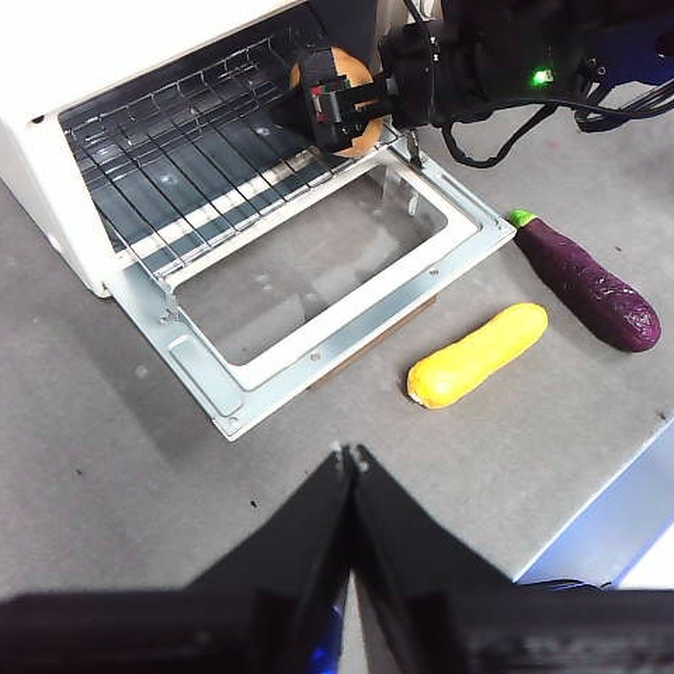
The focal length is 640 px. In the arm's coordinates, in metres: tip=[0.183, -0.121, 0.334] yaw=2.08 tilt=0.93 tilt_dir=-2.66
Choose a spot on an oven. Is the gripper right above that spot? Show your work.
Oven: pixel (4, 98)
Spot straight below the gripper: (334, 668)
Error right in the image ≈ -0.180 m
Error up in the image ≈ 0.250 m
Image right, in the arm's axes = (cos(yaw), sin(yaw)) = (cos(2.08), sin(2.08)) = (-0.487, 0.873)
Image up, in the arm's axes = (-sin(yaw), cos(yaw)) = (-0.873, -0.487)
Move = error right × image right + error up × image up = -0.180 × (-0.487, 0.873) + 0.250 × (-0.873, -0.487) = (-0.131, -0.279) m
Target = tip + move = (0.183, -0.121) + (-0.131, -0.279) = (0.052, -0.400) m
Distance to move = √((-0.131)² + (-0.279)²) = 0.308 m
Lined up (within 0.02 m)? 0.308 ≥ 0.02, so no
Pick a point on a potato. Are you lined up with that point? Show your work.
Potato: pixel (351, 72)
Spot straight below the gripper: (334, 668)
Error right in the image ≈ 0.009 m
Error up in the image ≈ 0.387 m
Image right, in the arm's axes = (cos(yaw), sin(yaw)) = (cos(2.08), sin(2.08)) = (-0.487, 0.873)
Image up, in the arm's axes = (-sin(yaw), cos(yaw)) = (-0.873, -0.487)
Move = error right × image right + error up × image up = 0.009 × (-0.487, 0.873) + 0.387 × (-0.873, -0.487) = (-0.342, -0.181) m
Target = tip + move = (0.183, -0.121) + (-0.342, -0.181) = (-0.159, -0.302) m
Distance to move = √((-0.342)² + (-0.181)²) = 0.387 m
Lined up (within 0.02 m)? 0.387 ≥ 0.02, so no
